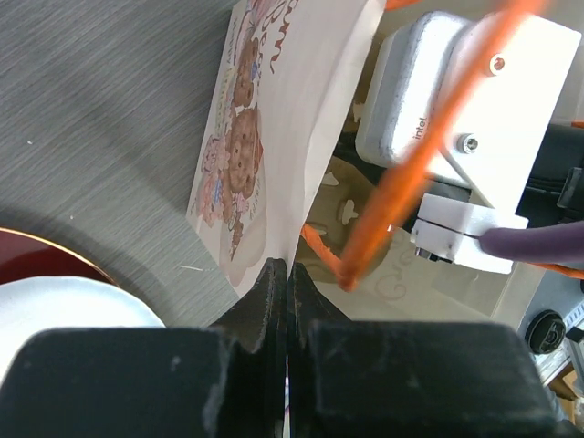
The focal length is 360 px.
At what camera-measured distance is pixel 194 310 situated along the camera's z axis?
1.332 feet

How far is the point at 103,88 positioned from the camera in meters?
0.317

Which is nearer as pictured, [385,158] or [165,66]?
[385,158]

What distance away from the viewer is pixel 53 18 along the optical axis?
291mm

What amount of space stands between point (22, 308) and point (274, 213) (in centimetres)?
29.0

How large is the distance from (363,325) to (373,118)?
0.293 ft

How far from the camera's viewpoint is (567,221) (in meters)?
0.143

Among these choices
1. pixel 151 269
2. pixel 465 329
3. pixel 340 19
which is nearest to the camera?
pixel 465 329

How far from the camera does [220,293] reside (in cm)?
41.2

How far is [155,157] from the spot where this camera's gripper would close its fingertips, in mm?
250

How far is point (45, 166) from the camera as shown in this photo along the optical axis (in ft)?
1.036

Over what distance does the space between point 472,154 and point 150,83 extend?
0.315 meters

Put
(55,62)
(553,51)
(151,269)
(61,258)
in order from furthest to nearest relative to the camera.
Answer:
(151,269)
(61,258)
(55,62)
(553,51)

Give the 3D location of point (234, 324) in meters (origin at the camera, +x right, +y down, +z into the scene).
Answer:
(-0.013, 0.023, 0.080)

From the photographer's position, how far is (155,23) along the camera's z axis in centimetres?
31.8

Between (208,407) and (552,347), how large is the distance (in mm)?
778

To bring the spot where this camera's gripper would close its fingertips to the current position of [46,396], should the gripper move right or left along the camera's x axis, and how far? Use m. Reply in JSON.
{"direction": "left", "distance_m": 0.018}

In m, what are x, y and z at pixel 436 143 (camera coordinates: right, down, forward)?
(0.037, -0.020, 0.092)

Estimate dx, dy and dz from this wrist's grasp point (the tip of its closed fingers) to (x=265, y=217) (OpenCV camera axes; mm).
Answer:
(-8, -20, 9)

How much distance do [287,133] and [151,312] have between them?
10.76 inches

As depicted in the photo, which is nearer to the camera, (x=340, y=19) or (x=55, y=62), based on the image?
(x=340, y=19)

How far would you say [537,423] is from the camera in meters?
0.029

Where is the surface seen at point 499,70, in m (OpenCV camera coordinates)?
(0.052, -0.038, 0.090)

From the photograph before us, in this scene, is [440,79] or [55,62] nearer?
[440,79]

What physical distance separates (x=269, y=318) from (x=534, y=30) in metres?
0.094

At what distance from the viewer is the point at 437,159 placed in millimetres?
97

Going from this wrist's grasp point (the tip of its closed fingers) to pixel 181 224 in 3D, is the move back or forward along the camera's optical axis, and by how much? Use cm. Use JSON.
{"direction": "forward", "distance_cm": 22.5}
